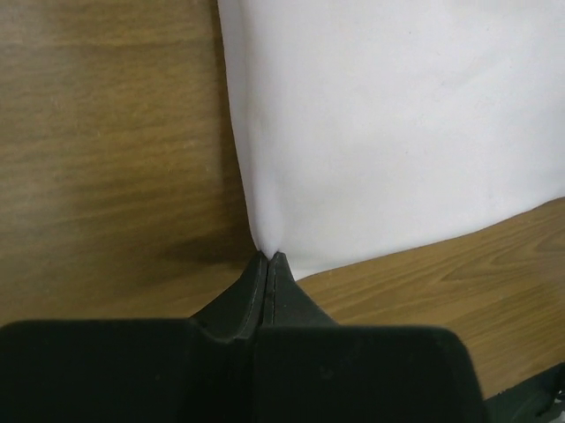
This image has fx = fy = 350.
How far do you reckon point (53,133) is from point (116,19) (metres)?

Approximately 0.041 metres

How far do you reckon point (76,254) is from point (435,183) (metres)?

Approximately 0.167 metres

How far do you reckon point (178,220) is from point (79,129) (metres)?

Approximately 0.048 metres

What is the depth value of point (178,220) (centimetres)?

Approximately 14.0 centimetres

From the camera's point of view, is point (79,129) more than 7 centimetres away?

Yes

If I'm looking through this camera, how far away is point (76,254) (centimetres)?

Approximately 13.0 centimetres

